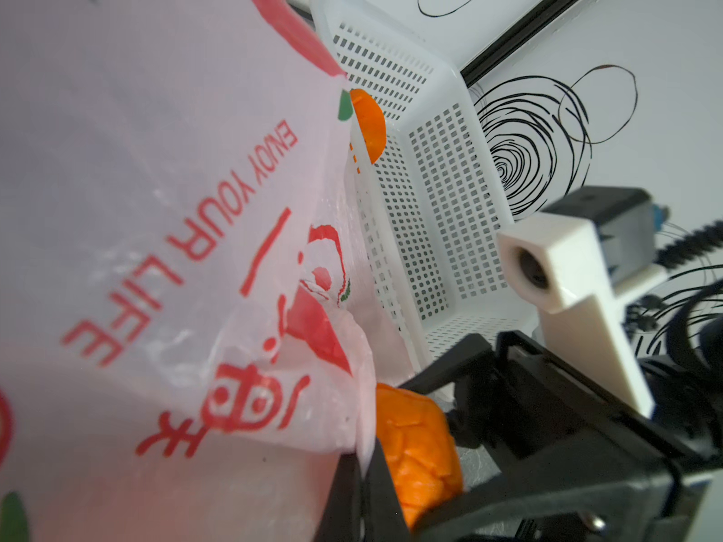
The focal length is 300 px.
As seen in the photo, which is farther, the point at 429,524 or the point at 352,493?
the point at 429,524

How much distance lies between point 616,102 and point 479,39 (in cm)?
27.2

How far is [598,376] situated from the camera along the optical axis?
13.4cm

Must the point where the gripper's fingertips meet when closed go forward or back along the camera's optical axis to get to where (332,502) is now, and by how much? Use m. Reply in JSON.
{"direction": "back", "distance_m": 0.029}

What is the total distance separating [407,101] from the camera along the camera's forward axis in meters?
0.422

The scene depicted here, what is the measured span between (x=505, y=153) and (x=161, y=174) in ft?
2.439

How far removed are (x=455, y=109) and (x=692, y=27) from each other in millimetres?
399

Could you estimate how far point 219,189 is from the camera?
0.062 m

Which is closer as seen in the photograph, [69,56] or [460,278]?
[69,56]

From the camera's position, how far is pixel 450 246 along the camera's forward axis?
17.44 inches

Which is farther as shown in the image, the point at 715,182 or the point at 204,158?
the point at 715,182

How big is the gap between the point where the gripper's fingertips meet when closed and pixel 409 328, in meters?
0.158

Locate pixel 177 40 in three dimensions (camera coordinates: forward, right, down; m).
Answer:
(0.063, -0.038, -0.045)

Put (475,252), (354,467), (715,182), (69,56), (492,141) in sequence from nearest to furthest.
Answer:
(69,56), (354,467), (475,252), (715,182), (492,141)

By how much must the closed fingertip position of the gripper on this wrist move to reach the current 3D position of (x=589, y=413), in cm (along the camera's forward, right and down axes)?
(2.8, 9.2, 0.3)

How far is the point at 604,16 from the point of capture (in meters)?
0.529

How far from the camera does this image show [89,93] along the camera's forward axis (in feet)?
0.170

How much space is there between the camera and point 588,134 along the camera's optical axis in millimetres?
567

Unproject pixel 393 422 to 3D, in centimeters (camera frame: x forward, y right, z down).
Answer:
(11.7, 1.2, 5.5)

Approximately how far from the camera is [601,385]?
135 millimetres

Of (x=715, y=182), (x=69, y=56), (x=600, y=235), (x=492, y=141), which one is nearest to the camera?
(x=69, y=56)

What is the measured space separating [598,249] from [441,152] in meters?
0.365

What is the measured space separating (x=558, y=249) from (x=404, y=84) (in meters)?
0.362

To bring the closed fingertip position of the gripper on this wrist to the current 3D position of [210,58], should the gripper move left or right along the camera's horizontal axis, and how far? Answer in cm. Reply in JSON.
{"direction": "left", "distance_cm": 3.3}

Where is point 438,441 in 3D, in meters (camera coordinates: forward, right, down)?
(0.121, 0.031, 0.064)

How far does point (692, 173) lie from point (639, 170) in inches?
2.54

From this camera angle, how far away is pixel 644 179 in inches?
20.58
